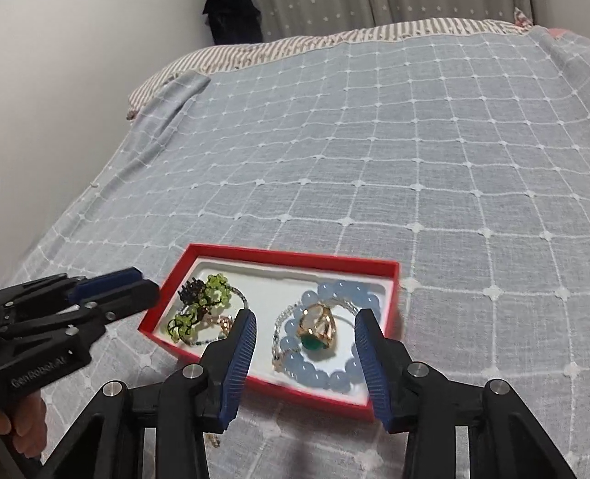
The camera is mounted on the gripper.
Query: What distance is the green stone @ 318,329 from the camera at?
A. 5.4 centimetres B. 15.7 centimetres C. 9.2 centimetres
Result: B. 15.7 centimetres
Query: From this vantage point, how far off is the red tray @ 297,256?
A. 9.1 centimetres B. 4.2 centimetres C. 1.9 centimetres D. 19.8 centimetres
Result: D. 19.8 centimetres
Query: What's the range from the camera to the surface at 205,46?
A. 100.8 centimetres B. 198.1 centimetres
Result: B. 198.1 centimetres
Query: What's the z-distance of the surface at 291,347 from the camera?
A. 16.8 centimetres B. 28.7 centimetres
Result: A. 16.8 centimetres
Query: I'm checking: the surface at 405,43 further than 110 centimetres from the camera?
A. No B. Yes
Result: A. No
